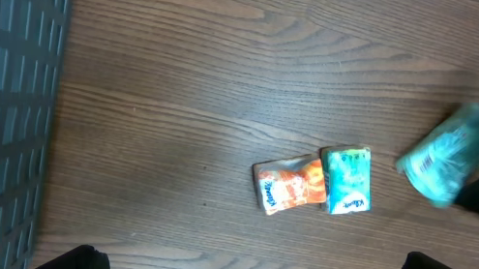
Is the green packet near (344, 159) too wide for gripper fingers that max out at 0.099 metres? No
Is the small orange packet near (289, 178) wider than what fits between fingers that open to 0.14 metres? No
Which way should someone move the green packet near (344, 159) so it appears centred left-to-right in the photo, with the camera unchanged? Left
